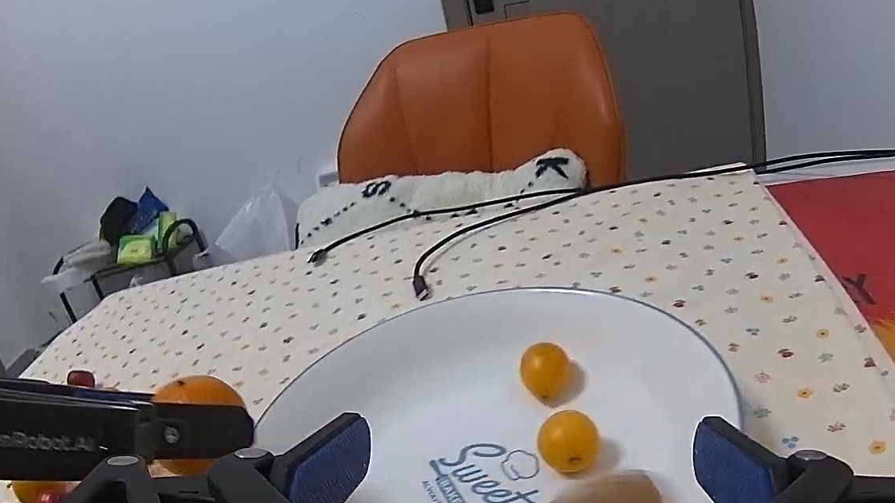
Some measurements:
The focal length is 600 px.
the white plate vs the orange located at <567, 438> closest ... the orange
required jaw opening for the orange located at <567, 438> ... 2.5 centimetres
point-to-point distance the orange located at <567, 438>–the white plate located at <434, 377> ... 9.4 centimetres
